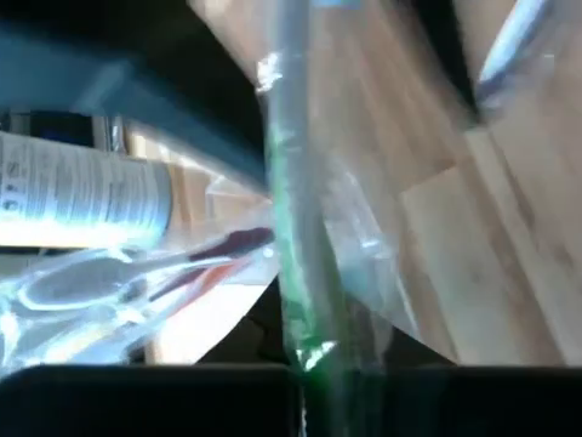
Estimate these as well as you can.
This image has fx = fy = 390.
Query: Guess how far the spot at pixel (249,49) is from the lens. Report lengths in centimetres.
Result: about 34.3 cm
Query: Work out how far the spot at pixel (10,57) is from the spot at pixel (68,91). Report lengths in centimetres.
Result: about 1.2 cm
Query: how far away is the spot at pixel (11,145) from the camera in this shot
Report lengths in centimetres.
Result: about 34.5 cm
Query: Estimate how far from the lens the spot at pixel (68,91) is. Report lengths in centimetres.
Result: about 8.6 cm
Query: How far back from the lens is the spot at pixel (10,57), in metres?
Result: about 0.078 m
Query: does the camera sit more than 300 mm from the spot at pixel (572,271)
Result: no
